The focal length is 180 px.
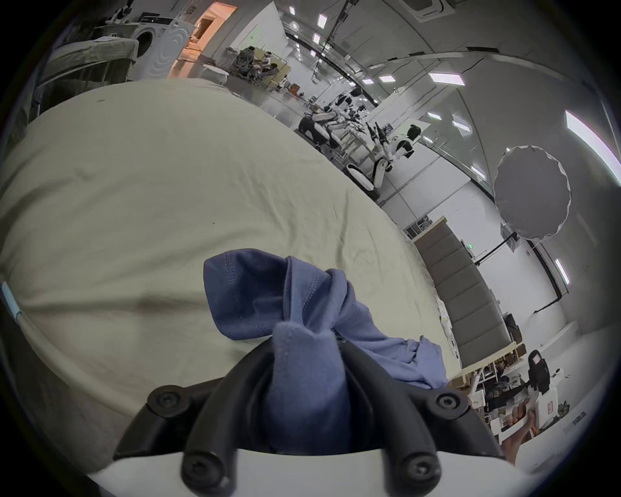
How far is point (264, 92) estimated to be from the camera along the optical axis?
4.55 m

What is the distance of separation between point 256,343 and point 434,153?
4.42 m

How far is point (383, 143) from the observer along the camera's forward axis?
2.16 metres

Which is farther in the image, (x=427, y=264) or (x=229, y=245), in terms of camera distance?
(x=427, y=264)

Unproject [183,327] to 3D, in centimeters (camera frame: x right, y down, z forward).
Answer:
(-11.8, 7.2, 13.3)

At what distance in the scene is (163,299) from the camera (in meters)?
0.13

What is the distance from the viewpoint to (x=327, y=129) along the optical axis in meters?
4.11

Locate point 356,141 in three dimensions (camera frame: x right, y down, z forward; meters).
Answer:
(1.073, -2.548, 3.761)

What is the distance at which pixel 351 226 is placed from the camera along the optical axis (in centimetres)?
57.5

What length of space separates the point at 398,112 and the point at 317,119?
3.55 m

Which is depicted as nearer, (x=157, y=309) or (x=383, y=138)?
(x=157, y=309)

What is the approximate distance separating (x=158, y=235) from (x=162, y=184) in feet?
0.30

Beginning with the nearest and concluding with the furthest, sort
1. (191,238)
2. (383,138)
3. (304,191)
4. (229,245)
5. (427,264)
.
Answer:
(191,238) → (229,245) → (304,191) → (427,264) → (383,138)

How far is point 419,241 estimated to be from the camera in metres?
1.42

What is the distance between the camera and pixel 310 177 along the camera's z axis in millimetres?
589

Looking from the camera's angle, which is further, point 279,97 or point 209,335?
point 279,97

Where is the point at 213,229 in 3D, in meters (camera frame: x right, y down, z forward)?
(-0.128, -0.026, 0.220)

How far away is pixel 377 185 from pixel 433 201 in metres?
1.04

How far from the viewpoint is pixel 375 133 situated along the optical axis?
225.6 cm

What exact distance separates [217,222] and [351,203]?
61.8 cm

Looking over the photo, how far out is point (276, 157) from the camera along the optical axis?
50.4 cm

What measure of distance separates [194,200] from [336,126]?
17.784 feet

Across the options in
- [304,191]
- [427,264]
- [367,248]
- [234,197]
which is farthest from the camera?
[427,264]
